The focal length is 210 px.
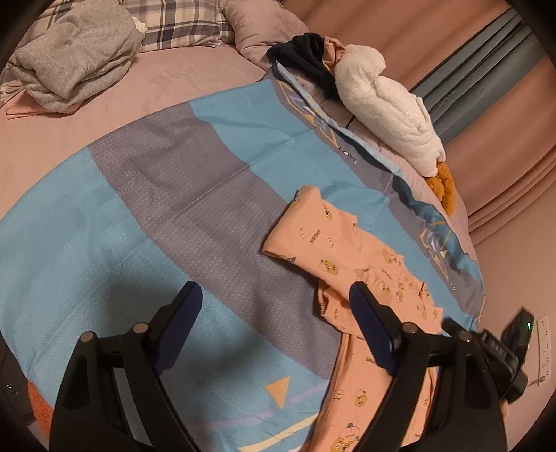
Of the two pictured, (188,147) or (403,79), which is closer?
(188,147)

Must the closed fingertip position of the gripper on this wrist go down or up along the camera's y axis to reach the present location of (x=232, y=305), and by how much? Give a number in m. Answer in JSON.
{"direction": "down", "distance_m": 0.036}

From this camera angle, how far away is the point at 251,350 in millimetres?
169

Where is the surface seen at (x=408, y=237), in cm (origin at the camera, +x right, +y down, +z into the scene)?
(33.6, 2.5, 47.8)

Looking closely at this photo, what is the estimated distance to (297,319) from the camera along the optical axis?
8.34 inches

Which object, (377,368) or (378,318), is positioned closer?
(378,318)

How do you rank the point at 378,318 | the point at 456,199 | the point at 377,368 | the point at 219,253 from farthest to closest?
1. the point at 456,199
2. the point at 377,368
3. the point at 219,253
4. the point at 378,318

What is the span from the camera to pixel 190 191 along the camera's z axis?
0.219 metres

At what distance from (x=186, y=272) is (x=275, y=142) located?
0.263 metres

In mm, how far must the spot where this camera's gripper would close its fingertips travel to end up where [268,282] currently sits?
91

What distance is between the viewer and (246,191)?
0.262 metres

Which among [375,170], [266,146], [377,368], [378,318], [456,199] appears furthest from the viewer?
[456,199]

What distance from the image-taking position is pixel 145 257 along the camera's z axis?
16.1 centimetres

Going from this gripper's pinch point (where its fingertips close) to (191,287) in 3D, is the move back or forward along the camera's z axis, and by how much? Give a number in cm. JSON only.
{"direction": "back", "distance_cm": 2.9}

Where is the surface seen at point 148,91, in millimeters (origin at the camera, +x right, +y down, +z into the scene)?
(-219, -229, 255)

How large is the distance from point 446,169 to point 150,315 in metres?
0.982

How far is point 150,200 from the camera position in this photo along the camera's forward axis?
0.188 metres

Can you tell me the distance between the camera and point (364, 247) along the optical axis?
338mm

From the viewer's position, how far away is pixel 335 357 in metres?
0.211

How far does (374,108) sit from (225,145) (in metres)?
0.427

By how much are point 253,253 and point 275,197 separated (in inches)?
3.61

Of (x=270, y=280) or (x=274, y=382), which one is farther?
(x=270, y=280)

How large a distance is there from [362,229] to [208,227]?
27.1 centimetres

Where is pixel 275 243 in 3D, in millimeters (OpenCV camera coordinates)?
(-4, 17, 227)

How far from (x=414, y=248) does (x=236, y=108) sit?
0.519 meters

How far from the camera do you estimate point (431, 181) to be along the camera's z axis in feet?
2.227

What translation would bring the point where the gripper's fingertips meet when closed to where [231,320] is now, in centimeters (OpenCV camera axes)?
(-4.2, 4.8, 4.5)
